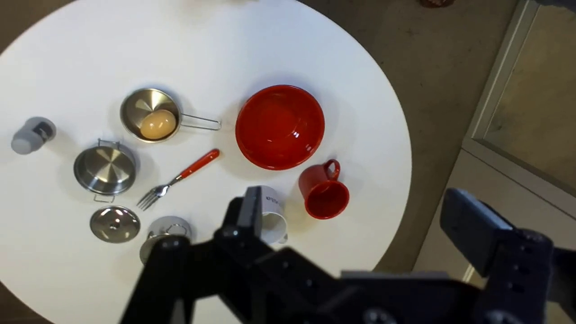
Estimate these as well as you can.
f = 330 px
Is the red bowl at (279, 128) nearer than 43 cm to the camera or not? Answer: No
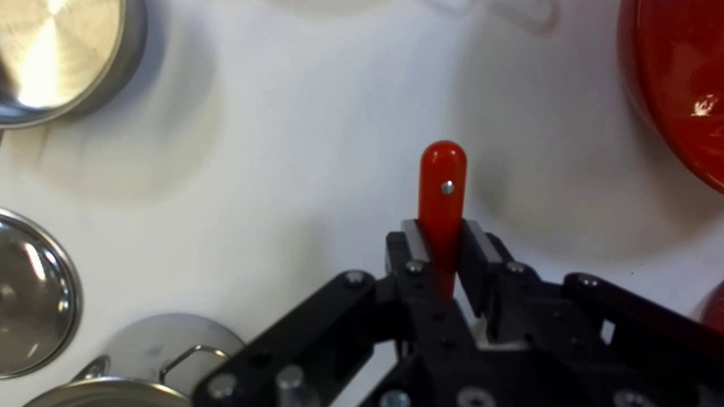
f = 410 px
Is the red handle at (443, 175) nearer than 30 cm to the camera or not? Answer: Yes
